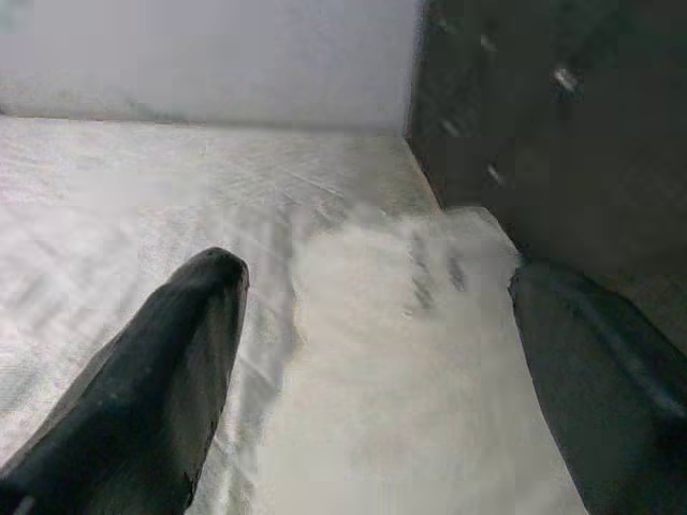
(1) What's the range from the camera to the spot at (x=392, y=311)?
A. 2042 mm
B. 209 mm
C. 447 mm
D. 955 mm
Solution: C.
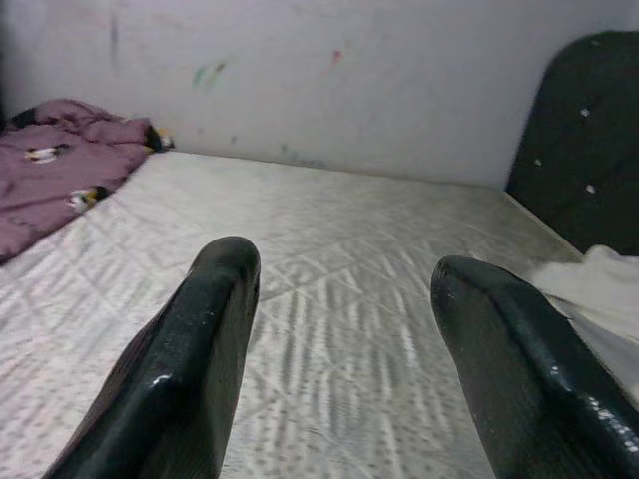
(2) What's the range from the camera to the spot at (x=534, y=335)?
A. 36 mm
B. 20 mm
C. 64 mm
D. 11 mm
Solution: C.
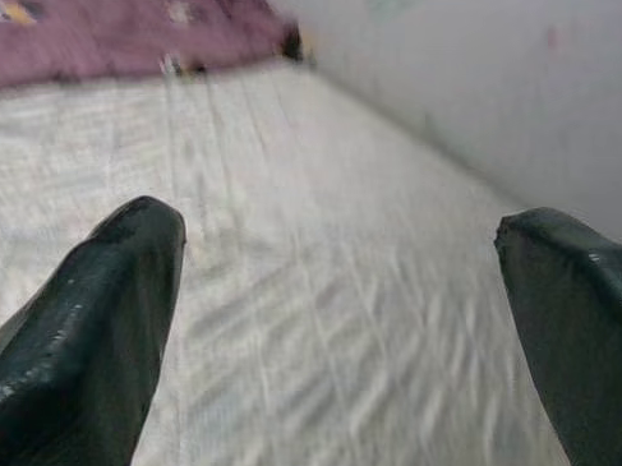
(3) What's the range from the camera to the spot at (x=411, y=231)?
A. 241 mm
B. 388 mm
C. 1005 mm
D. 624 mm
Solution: C.
